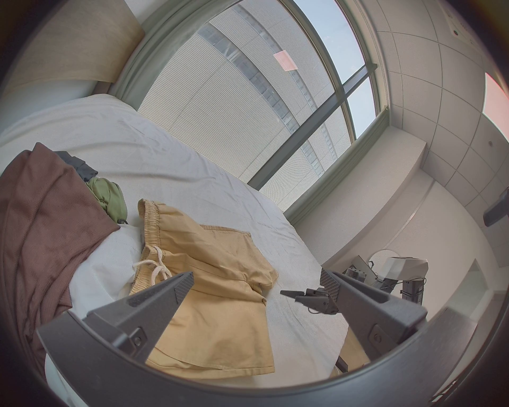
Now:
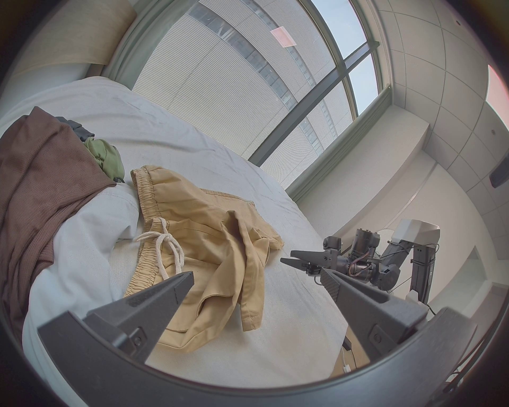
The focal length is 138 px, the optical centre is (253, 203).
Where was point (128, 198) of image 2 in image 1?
[132, 242]
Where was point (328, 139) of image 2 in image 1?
[328, 160]
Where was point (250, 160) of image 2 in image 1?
[249, 183]
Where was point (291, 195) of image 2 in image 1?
[290, 218]
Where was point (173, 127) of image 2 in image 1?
[175, 153]
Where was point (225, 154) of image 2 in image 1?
[226, 179]
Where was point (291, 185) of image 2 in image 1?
[290, 207]
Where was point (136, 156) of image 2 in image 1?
[138, 191]
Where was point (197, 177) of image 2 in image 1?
[196, 210]
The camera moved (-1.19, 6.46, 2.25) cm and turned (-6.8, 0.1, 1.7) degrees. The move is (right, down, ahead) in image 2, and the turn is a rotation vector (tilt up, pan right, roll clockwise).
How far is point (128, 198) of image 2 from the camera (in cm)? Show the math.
Match in image 1: (132, 242)
Lens distortion: too large to triangulate
Estimated depth ≈ 17.8 cm
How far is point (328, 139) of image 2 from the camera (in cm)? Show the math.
Match in image 1: (328, 160)
Lens distortion: too large to triangulate
Estimated depth ≈ 175.3 cm
